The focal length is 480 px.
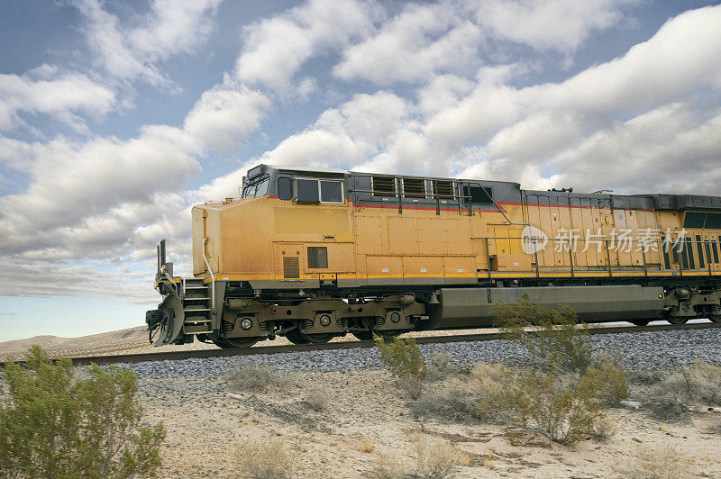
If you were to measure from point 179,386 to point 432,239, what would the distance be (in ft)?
22.9

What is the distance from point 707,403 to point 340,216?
7.37 meters

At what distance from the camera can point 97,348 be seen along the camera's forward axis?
1975 cm

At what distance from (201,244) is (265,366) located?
4759 millimetres

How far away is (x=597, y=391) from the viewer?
6250mm

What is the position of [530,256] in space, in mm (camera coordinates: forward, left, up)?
(12922, -4589, -450)

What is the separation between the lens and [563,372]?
8094mm

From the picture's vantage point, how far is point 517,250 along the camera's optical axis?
42.0 feet

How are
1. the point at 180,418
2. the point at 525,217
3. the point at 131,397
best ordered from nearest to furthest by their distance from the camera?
the point at 131,397, the point at 180,418, the point at 525,217

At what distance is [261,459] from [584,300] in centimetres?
1102

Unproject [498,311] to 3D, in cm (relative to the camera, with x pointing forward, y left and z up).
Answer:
(960, -278, -146)

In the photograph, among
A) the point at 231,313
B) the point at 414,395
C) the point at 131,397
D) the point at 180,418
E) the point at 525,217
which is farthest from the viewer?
the point at 525,217

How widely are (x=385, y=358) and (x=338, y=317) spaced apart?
11.1ft

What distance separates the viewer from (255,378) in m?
6.71

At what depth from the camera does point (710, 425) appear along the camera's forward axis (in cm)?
621

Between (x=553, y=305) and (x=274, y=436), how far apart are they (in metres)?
9.38

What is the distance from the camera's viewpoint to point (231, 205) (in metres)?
10.2

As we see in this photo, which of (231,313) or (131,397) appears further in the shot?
(231,313)

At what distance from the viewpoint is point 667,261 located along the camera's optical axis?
48.8ft

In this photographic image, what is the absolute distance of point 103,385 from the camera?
376 cm

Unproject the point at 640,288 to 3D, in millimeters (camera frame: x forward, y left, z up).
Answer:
(13672, -7997, -1404)

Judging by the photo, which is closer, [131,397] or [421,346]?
[131,397]

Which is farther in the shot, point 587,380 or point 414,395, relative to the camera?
point 414,395
